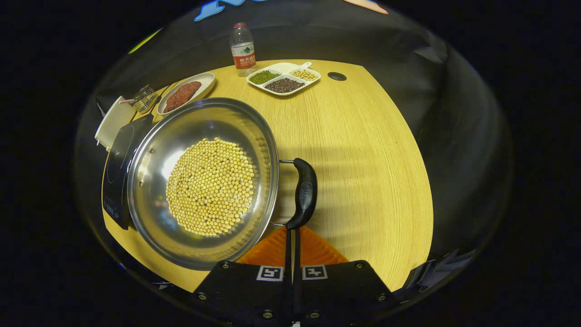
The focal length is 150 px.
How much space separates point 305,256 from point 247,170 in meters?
0.155

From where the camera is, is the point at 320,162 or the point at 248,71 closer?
the point at 320,162

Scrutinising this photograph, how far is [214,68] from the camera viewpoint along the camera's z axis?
1.281ft

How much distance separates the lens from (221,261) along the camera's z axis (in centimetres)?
6.4

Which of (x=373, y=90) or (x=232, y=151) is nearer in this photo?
(x=232, y=151)

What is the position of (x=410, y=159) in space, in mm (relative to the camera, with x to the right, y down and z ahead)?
(239, -18, 219)

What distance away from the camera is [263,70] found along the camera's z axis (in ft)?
1.077

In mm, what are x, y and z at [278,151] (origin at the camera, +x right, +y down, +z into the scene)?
(-20, -29, 234)

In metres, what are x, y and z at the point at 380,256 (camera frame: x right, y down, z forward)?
(0.140, 0.160, 0.153)

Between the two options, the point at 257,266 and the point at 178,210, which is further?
the point at 178,210

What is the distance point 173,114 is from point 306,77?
32.4cm

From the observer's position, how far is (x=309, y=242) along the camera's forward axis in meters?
0.106

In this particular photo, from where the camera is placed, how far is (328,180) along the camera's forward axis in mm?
209

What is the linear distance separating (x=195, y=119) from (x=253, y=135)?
127 mm

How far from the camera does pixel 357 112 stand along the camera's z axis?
26.6 centimetres

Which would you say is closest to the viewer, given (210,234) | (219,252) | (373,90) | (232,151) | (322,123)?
(219,252)

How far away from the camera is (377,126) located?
0.251 metres

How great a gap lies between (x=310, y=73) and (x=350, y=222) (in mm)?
399

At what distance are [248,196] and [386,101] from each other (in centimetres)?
40.6

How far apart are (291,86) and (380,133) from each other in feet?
0.737

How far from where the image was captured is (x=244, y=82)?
0.326 m

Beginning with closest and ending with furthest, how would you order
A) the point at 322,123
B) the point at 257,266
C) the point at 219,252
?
the point at 257,266, the point at 219,252, the point at 322,123

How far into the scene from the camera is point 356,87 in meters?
0.305
